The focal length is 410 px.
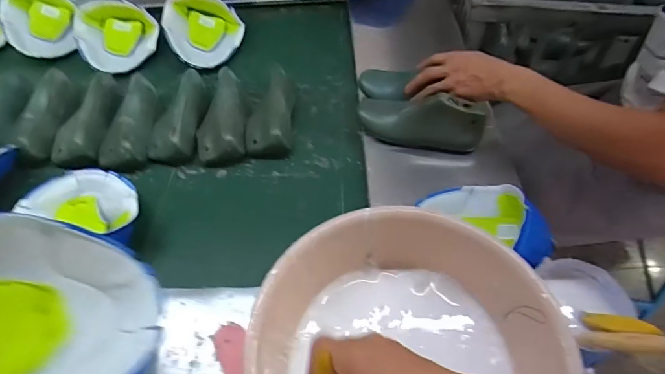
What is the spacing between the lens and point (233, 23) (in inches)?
38.96

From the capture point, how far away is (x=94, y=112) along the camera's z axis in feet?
2.517

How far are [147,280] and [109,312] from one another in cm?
3.8

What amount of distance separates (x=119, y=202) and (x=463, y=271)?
1.677 feet

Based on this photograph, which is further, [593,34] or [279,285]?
[593,34]

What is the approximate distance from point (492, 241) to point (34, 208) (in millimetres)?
665

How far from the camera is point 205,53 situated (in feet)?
3.075

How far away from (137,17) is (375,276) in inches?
34.24

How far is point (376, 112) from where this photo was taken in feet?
2.379

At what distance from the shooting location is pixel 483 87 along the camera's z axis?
2.186ft

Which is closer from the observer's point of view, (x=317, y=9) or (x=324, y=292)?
(x=324, y=292)

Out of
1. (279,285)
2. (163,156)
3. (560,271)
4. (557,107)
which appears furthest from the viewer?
(163,156)

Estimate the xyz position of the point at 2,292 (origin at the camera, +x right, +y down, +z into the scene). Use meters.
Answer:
(-0.230, 0.074, 0.285)

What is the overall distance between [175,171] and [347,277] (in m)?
0.409

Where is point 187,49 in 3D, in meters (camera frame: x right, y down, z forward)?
(-0.326, -0.310, 0.922)

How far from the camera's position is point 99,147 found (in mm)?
761

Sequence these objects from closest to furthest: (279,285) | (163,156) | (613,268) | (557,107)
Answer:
(279,285), (557,107), (163,156), (613,268)

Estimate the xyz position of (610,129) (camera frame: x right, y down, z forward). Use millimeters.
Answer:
(415, -87, 611)

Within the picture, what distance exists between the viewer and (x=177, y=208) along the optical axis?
0.686m

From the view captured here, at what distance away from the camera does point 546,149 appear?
78.0cm

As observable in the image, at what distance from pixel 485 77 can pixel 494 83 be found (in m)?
0.017

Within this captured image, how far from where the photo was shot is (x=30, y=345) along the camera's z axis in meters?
0.286

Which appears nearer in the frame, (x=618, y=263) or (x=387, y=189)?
(x=387, y=189)
